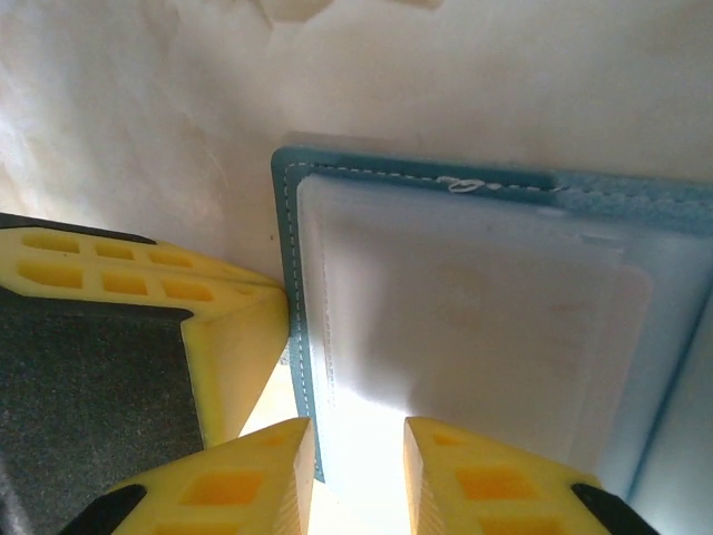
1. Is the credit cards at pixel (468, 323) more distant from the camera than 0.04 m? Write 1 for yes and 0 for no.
1
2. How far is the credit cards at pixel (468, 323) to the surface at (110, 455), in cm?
approximately 6.9 cm
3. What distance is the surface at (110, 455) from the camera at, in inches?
approximately 3.0 in
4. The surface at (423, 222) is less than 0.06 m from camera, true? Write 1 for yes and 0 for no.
0
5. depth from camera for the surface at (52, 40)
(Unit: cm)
approximately 12.5 cm
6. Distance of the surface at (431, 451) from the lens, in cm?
approximately 7.3 cm
